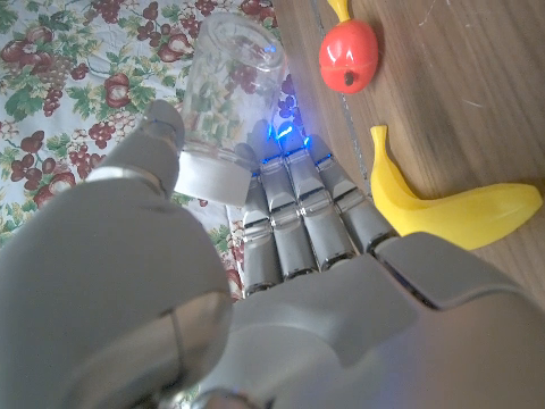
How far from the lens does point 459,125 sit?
162 mm

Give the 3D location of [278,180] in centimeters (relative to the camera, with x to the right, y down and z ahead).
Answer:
(0.4, -1.1, 12.9)

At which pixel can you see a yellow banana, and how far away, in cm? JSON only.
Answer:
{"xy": [452, 207], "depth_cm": 14.5}

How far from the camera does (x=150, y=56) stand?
68.0 centimetres

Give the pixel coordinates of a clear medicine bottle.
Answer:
(223, 97)

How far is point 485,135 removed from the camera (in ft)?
0.475

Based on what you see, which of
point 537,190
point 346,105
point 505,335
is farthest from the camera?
point 346,105

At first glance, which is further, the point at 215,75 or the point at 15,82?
the point at 15,82

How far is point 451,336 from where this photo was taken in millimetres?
49

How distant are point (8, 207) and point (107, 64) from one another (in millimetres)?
368

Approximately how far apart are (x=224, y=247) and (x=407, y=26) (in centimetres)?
46.7

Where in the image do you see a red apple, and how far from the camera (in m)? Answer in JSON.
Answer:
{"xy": [349, 59], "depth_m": 0.229}

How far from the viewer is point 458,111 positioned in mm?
161

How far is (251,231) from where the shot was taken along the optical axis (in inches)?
4.63

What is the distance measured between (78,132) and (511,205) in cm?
77.1

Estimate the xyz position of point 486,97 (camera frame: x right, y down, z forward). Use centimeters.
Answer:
(12.5, -5.8, 14.0)

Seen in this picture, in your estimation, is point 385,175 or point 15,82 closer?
point 385,175

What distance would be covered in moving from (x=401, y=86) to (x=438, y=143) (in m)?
0.062

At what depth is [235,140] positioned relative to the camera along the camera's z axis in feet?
0.432

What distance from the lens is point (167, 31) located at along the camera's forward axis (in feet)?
2.298
